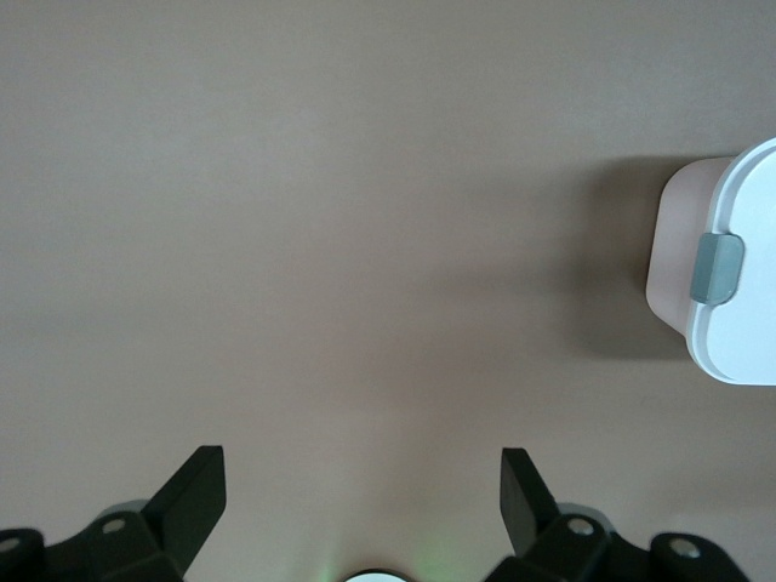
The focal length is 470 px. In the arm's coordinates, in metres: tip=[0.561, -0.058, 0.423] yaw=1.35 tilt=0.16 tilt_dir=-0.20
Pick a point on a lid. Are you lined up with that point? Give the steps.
Lid: pixel (731, 326)
Where the gripper would land: (381, 262)
Gap right in the image ≈ 0.334 m
Gap up in the image ≈ -0.042 m
Image right, in the arm's axes = (cos(yaw), sin(yaw)) = (cos(1.35), sin(1.35)) = (0.219, 0.976)
Image up, in the arm's axes = (-sin(yaw), cos(yaw)) = (-0.976, 0.219)
Move = gap right × image right + gap up × image up = 0.334 × (0.219, 0.976) + (-0.042) × (-0.976, 0.219) = (0.114, 0.317) m
Target = tip + move = (0.561, -0.058) + (0.114, 0.317) = (0.675, 0.259) m
Distance to move = √(0.114² + 0.317²) = 0.337 m
Lined up (within 0.02 m)? 0.337 ≥ 0.02, so no
